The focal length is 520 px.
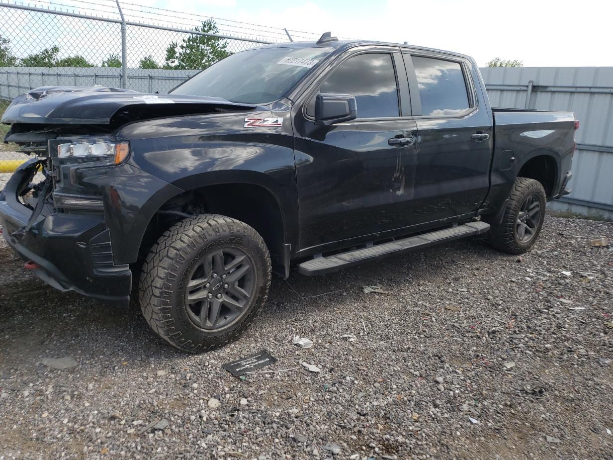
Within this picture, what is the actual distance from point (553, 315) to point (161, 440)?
3133 millimetres

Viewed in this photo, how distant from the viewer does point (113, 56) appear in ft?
26.4

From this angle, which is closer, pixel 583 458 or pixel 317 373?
pixel 583 458

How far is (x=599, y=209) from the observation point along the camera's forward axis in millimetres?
9864

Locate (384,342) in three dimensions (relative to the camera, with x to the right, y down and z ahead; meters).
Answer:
(0.52, 0.76, 3.52)

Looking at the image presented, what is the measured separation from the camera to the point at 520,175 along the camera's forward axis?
577 centimetres

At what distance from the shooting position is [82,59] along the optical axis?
8.42 metres

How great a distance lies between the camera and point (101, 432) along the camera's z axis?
8.14 feet

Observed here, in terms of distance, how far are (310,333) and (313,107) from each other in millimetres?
1542

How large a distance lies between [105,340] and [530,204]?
14.4 feet

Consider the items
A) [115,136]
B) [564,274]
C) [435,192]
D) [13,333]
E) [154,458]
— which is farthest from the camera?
[564,274]

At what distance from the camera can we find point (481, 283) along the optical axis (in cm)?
476

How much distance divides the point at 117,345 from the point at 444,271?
10.1 feet

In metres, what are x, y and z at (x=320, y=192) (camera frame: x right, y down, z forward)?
(0.09, -0.25, 3.52)

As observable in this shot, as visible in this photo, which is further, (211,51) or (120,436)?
(211,51)

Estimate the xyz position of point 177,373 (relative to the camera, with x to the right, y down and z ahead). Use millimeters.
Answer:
(-743, 826, 3009)

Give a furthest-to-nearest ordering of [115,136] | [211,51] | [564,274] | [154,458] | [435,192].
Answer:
[211,51] > [564,274] > [435,192] > [115,136] > [154,458]

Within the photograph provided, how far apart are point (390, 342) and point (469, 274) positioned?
1803 millimetres

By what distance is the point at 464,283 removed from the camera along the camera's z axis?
4736 millimetres

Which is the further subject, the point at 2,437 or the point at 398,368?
the point at 398,368

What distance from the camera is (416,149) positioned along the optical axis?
4.07 m

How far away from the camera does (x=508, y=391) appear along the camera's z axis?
3.01 metres

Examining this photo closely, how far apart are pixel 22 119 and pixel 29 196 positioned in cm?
75
